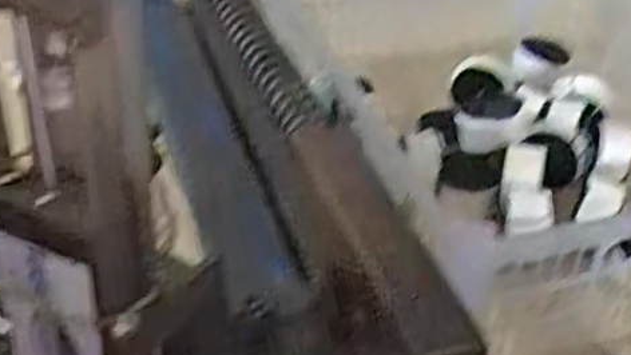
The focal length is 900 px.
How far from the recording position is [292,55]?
2.619 ft

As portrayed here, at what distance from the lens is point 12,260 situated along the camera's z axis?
0.384 meters

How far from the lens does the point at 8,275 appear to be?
392mm

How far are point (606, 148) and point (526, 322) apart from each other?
7.55 inches

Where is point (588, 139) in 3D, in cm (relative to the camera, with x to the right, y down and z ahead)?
(20.0, -2.8, 65.2)

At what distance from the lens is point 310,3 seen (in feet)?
2.482

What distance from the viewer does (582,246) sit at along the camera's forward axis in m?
0.479

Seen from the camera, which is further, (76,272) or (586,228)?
(586,228)

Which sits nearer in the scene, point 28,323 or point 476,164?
point 28,323

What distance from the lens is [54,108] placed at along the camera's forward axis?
0.356 metres

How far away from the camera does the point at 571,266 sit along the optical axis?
1.596ft

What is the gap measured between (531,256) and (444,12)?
0.374m

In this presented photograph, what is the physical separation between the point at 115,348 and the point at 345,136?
0.289 m

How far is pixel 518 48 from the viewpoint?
75.2cm

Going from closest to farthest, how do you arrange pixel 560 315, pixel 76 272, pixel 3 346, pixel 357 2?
pixel 76 272
pixel 3 346
pixel 560 315
pixel 357 2

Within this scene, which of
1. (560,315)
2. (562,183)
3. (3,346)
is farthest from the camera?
(562,183)

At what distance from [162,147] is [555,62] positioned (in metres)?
0.352

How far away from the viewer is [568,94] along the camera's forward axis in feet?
2.209

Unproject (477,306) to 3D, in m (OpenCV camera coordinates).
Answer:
(0.090, 0.072, 0.497)

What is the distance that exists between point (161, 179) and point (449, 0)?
13.27 inches

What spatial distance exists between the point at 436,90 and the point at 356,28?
0.113m

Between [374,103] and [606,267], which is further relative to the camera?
[374,103]

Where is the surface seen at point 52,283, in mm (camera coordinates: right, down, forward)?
(-106, 43, 371)
